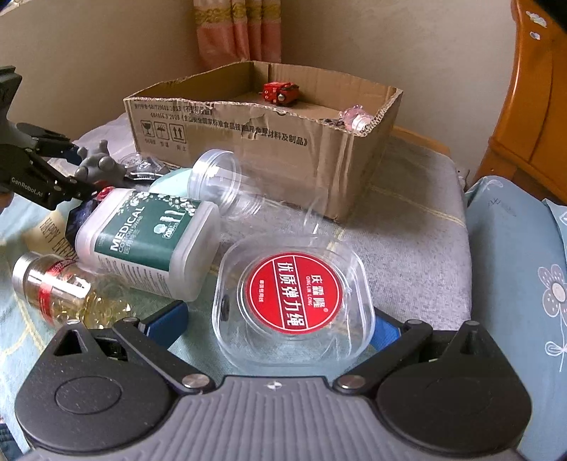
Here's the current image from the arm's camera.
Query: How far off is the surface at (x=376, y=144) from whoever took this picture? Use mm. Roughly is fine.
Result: It's roughly 205 millimeters from the lens.
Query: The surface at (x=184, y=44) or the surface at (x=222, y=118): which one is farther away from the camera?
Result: Looks like the surface at (x=184, y=44).
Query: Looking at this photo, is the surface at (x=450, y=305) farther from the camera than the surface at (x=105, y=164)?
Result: nope
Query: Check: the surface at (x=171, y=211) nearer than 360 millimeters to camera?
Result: yep
